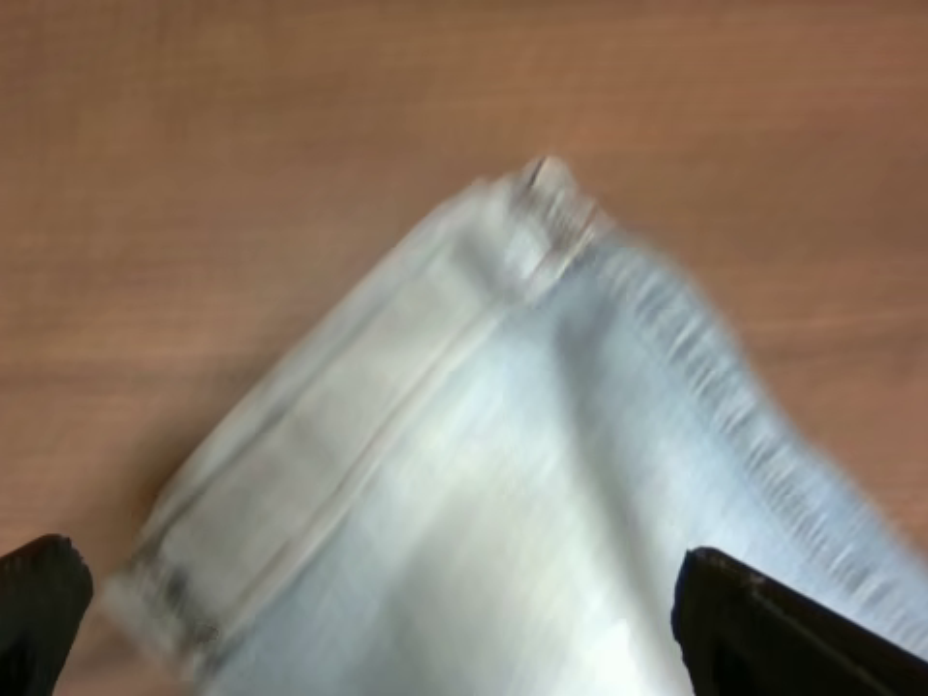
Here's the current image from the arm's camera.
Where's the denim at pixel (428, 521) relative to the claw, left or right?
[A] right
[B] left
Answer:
[A]
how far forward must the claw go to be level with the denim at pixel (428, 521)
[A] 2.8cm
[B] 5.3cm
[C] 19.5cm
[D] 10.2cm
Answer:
[D]
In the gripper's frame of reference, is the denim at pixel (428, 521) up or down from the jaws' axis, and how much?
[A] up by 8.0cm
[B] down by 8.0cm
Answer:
[B]
